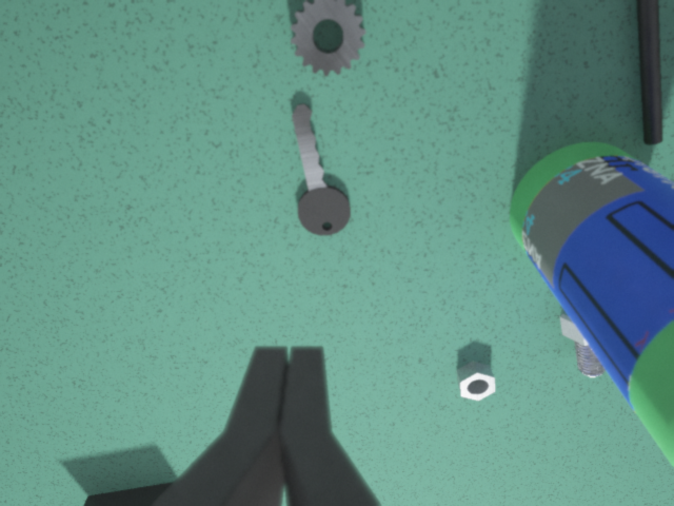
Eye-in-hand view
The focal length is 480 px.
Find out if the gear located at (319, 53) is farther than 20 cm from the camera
Nope.
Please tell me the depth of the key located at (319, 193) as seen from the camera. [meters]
Roughly 0.182 m from the viewpoint.
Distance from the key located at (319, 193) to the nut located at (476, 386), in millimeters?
Best guess: 128 mm.
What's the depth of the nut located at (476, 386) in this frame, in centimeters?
Close to 23.6 cm.
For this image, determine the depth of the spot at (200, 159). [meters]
The depth is 0.178 m.
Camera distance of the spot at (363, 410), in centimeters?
Looks like 24.8 cm.
